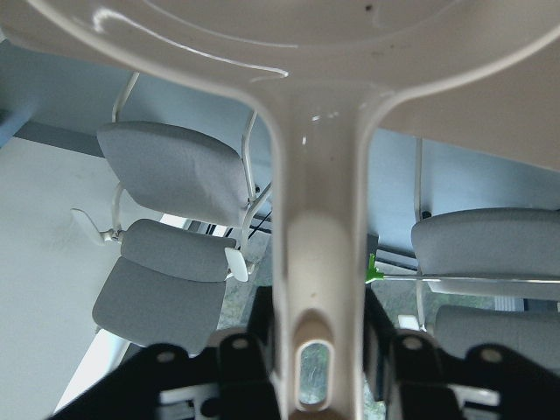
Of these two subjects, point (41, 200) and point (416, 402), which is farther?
point (41, 200)

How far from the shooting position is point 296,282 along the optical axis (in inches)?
4.83

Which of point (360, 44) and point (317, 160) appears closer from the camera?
point (317, 160)

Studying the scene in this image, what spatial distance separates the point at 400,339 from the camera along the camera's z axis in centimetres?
10.1

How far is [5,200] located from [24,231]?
0.22 metres

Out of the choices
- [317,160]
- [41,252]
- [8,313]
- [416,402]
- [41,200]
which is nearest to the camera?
[416,402]

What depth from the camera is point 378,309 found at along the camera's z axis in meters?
0.13

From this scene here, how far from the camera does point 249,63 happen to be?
0.14 meters

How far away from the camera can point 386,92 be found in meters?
0.12

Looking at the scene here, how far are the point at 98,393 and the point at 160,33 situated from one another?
0.11m

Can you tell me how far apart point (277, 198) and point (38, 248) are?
2034 millimetres

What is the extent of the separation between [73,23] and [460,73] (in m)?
0.11

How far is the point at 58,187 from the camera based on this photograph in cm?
202.6

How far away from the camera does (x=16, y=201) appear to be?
195.1 cm

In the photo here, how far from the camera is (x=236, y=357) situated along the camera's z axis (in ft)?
0.30

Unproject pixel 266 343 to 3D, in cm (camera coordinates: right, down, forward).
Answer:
(-0.5, 3.5, 10.6)

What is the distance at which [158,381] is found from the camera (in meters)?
0.09

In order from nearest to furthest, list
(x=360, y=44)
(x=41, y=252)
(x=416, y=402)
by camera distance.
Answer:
1. (x=416, y=402)
2. (x=360, y=44)
3. (x=41, y=252)

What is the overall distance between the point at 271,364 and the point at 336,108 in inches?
3.09

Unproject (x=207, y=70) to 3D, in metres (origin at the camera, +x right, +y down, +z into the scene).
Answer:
(-0.024, -0.044, 0.127)

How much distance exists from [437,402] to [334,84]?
89mm

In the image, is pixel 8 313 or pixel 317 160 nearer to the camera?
pixel 317 160

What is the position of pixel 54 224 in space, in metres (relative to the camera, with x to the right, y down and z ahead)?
(-1.078, 0.072, 1.900)
